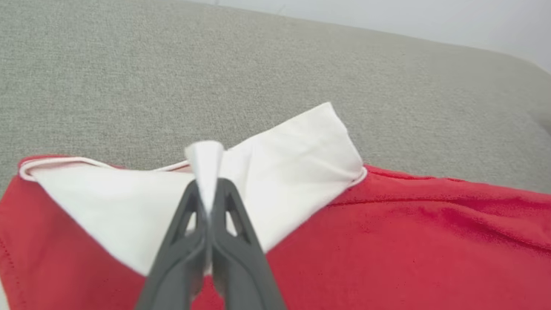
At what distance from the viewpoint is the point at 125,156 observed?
178 millimetres

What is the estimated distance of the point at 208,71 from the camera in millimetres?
252

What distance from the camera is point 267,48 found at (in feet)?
1.020

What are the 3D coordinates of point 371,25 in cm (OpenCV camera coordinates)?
(16.2, -22.3, 66.1)

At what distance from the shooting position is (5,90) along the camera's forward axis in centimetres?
17.3

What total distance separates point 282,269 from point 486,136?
26.2cm

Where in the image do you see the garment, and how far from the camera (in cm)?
(434, 267), 21.6 cm

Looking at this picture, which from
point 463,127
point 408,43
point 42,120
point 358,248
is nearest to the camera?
point 42,120

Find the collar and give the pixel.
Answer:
(206, 165)

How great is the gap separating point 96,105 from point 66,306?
112mm

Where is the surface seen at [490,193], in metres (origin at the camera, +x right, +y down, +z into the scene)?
(0.135, 0.024, 0.259)

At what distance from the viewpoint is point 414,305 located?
193 mm

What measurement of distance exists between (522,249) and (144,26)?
11.88 inches

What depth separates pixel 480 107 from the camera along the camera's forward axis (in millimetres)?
394

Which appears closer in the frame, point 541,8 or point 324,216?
point 324,216

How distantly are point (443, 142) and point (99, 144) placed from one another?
10.20 inches

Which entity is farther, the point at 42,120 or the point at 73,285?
the point at 42,120

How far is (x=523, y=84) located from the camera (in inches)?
20.74

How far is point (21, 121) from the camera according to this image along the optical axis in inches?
6.50
